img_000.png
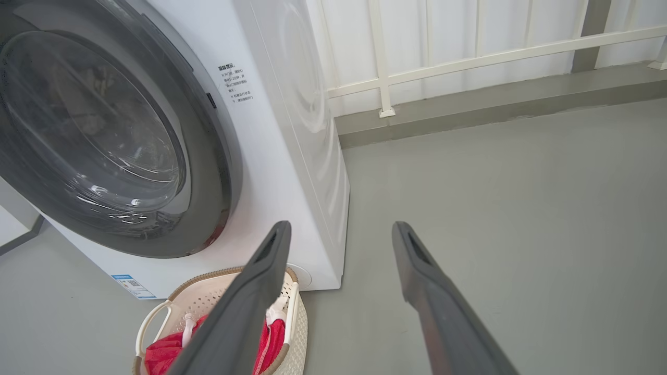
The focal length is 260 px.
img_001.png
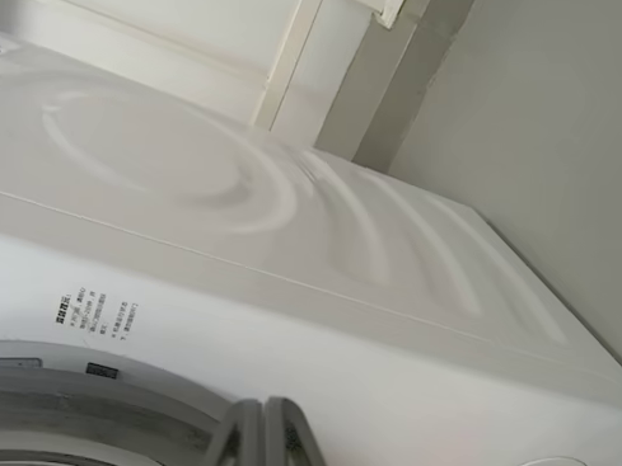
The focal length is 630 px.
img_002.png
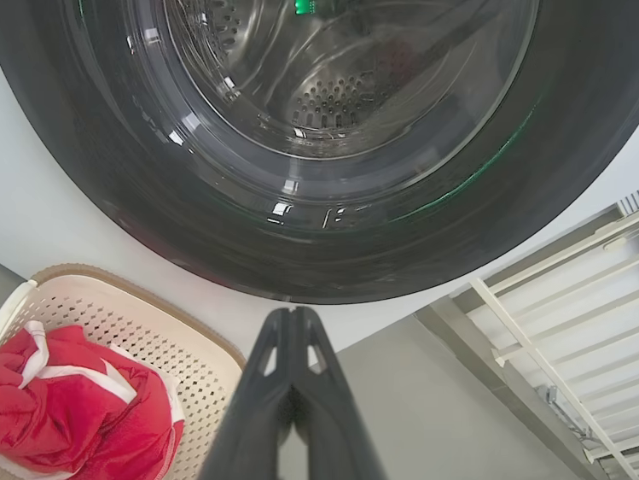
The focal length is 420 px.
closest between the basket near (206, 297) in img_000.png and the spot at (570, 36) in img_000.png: The basket near (206, 297) in img_000.png
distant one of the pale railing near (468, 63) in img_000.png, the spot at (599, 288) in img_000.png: The pale railing near (468, 63) in img_000.png
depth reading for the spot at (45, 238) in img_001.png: 37 centimetres
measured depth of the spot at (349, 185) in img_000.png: 95 centimetres
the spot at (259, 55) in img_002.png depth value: 37 centimetres
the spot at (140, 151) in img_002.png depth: 35 centimetres
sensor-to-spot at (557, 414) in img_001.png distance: 49 centimetres
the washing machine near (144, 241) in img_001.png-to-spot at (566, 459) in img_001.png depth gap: 10 centimetres
